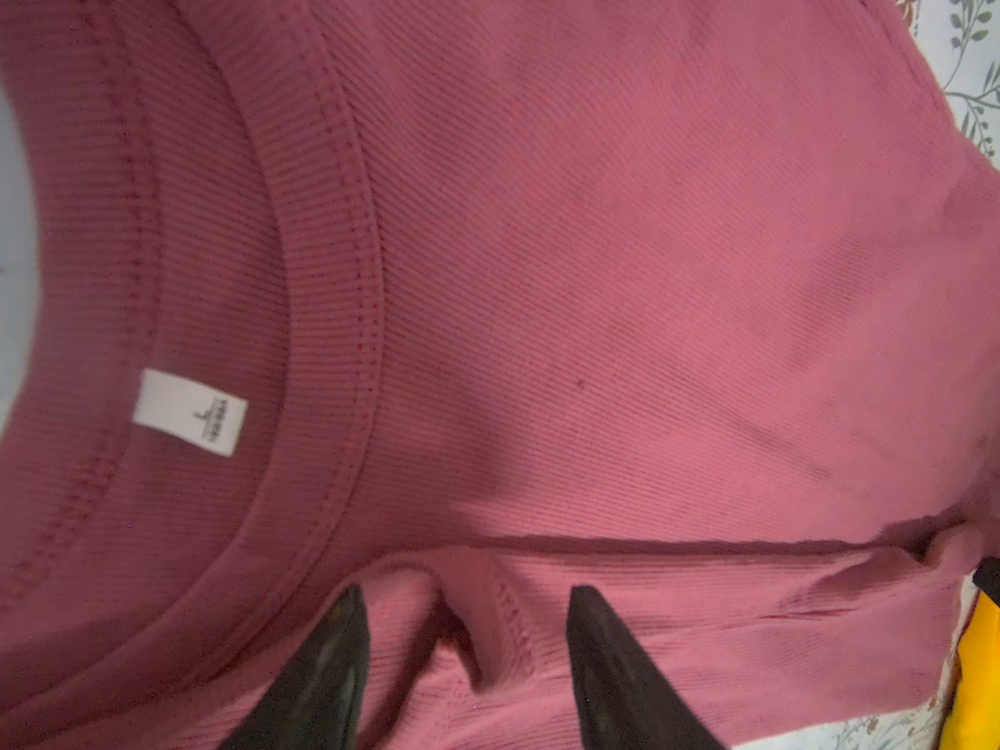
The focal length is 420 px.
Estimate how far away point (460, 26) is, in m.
0.09
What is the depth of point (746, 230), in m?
0.12
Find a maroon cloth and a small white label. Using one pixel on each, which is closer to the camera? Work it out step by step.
Maroon cloth: pixel (615, 285), depth ≈ 11.1 cm
Small white label: pixel (181, 407), depth ≈ 8.7 cm
Comparison: 8.7 < 11.1
Closer to the camera: small white label
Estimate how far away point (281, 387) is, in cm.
9.4
